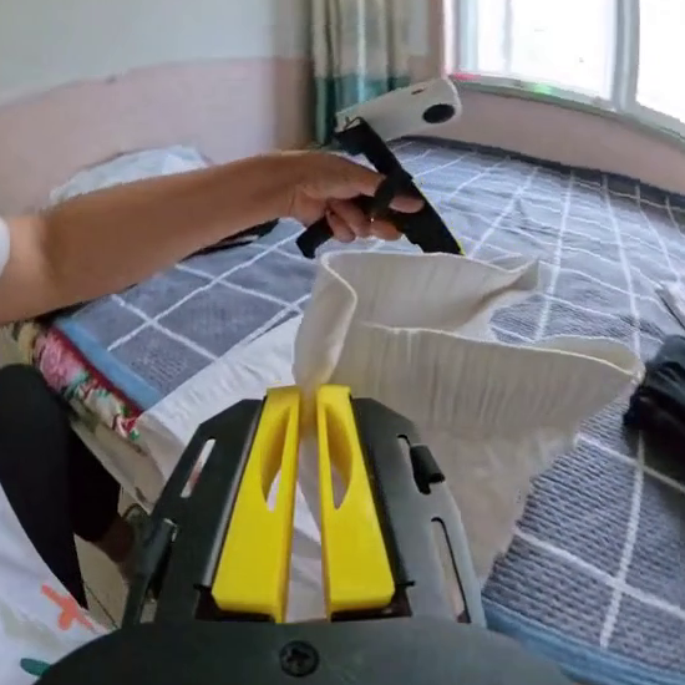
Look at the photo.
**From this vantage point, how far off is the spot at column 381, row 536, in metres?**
0.066 metres

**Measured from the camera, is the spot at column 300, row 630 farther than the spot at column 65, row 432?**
Nope

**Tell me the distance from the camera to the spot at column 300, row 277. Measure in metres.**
0.647 metres

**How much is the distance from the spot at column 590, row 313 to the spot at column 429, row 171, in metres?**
0.992 metres

